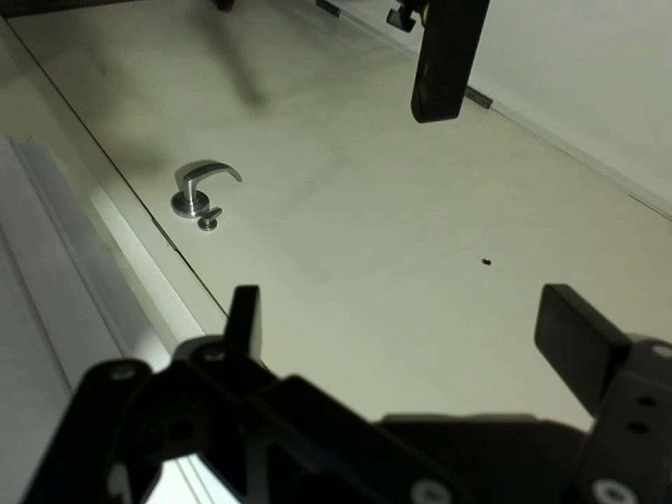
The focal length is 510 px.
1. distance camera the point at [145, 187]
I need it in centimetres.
98.9
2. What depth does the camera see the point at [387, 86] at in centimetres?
143.2
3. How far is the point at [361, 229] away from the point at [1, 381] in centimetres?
78.5
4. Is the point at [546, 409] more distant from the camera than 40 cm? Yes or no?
Yes
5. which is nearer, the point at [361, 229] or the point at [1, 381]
point at [1, 381]
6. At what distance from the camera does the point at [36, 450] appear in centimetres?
23.4
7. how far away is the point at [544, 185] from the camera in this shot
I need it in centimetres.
118.7
